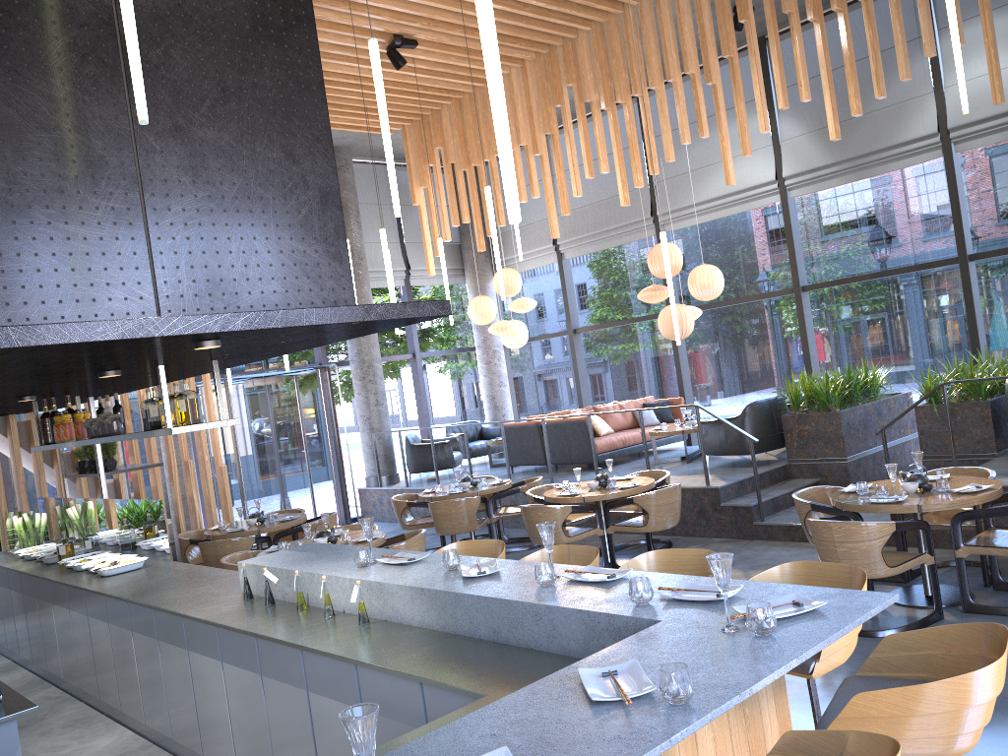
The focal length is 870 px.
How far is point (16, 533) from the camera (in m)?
8.817
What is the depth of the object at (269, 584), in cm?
467.5
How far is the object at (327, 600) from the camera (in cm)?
422.1
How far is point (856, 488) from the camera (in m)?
6.423
